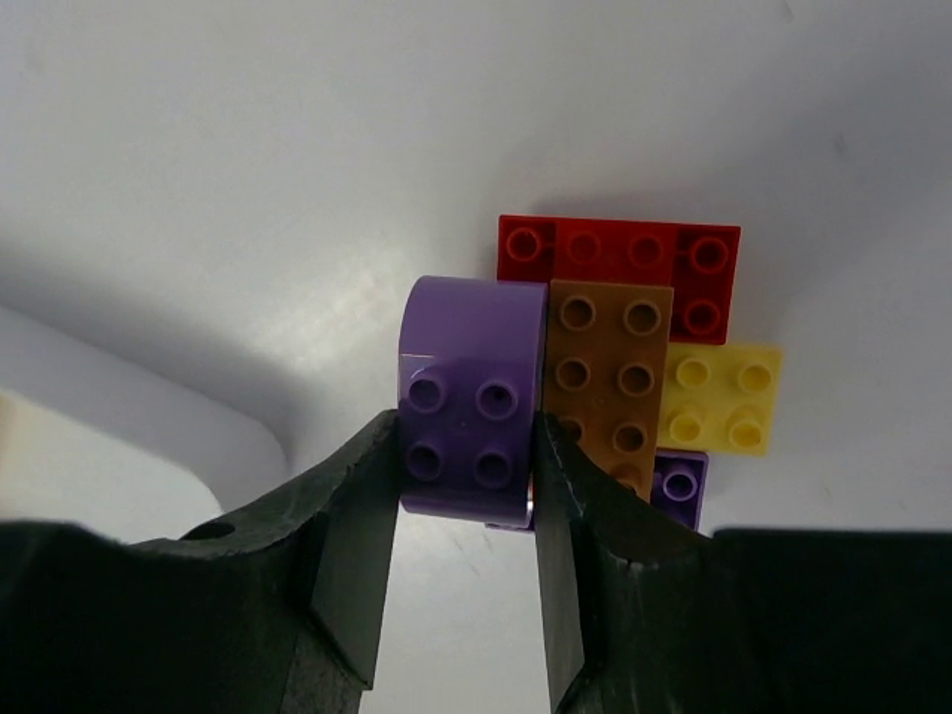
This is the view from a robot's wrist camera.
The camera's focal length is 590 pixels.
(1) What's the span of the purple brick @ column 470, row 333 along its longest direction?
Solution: 5.5 centimeters
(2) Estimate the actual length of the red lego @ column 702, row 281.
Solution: 3.1 centimeters
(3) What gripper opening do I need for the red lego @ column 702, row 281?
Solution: 1.5 centimeters
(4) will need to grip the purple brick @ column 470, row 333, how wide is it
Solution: 3.2 centimeters
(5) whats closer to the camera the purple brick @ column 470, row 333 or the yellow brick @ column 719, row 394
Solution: the purple brick
